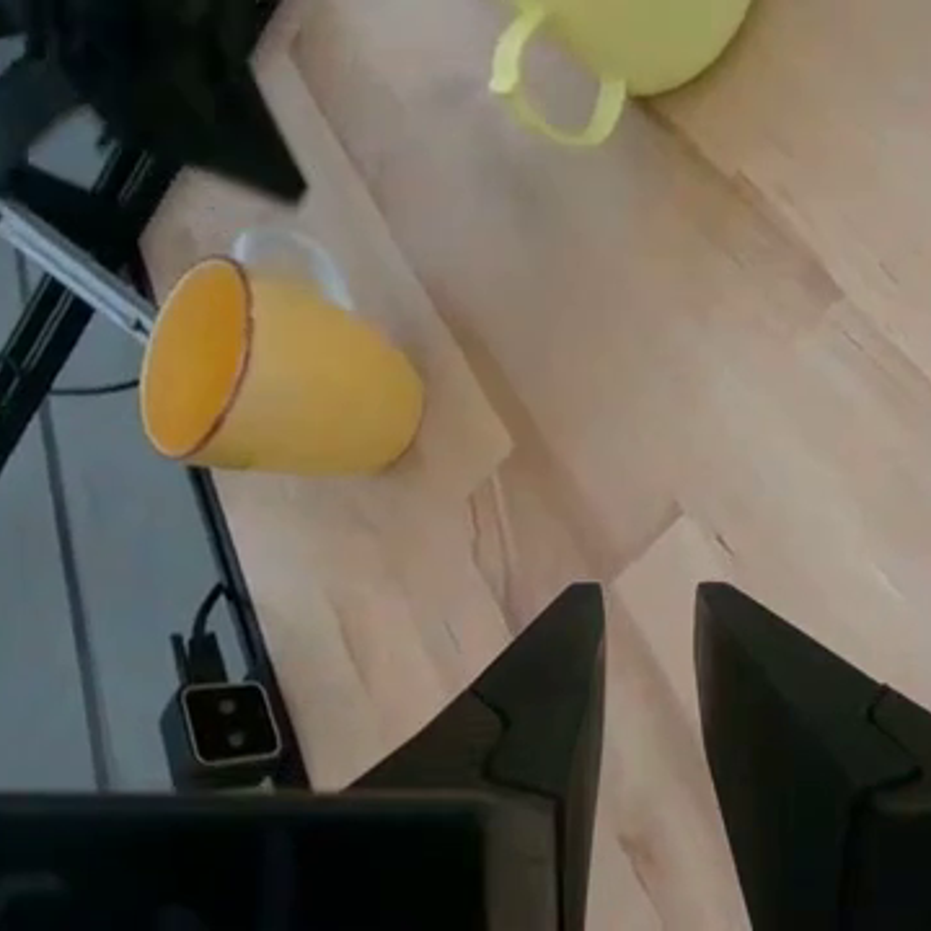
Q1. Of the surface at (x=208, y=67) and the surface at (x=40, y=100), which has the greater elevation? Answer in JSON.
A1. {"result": "surface at (x=40, y=100)"}

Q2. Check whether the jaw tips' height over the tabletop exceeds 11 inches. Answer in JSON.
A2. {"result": false}

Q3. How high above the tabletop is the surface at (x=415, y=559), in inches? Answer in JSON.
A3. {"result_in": 0.0}

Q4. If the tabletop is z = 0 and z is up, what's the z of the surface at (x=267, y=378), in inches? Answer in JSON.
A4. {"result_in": 3.5}

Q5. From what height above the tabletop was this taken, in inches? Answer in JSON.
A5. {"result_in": 10.6}

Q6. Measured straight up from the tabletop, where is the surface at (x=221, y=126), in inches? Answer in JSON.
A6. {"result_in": 4.4}

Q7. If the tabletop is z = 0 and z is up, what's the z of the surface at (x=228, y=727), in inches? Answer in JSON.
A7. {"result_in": 1.4}

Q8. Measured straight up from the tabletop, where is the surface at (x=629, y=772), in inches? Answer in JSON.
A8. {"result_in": 0.0}

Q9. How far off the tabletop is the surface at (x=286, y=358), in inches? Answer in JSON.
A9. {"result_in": 3.2}

